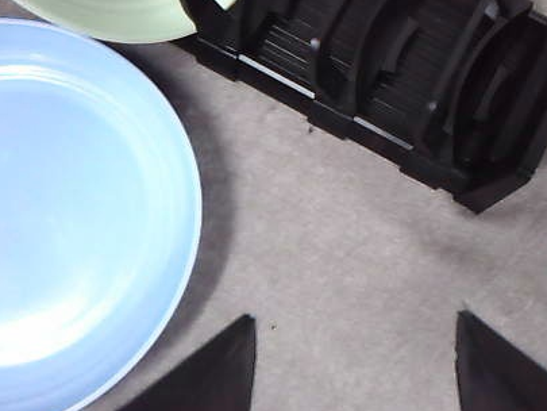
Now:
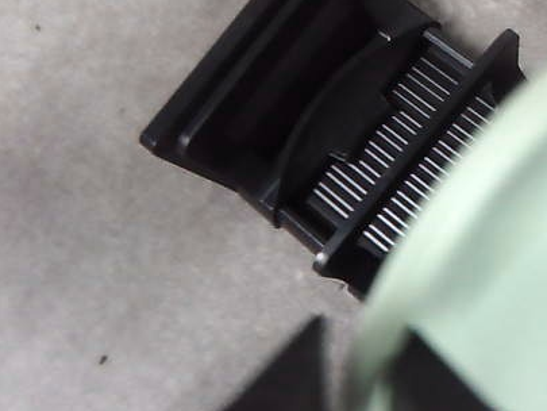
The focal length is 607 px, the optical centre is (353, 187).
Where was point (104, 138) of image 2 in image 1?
out of view
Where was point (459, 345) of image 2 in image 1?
out of view
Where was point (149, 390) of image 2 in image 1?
out of view
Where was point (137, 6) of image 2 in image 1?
out of view
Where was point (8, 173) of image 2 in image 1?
out of view
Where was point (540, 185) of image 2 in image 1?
out of view
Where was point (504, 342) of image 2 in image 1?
out of view
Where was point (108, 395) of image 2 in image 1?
out of view
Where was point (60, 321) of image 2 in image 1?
out of view
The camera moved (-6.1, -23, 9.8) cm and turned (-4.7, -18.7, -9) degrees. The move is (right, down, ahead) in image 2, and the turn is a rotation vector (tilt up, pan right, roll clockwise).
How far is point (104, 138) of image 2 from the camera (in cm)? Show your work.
In image 1: out of view, so can't triangulate
Depth by eye ≈ 31.0 cm
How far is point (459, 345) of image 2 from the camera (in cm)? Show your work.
In image 1: out of view, so can't triangulate
Depth by eye ≈ 14.1 cm
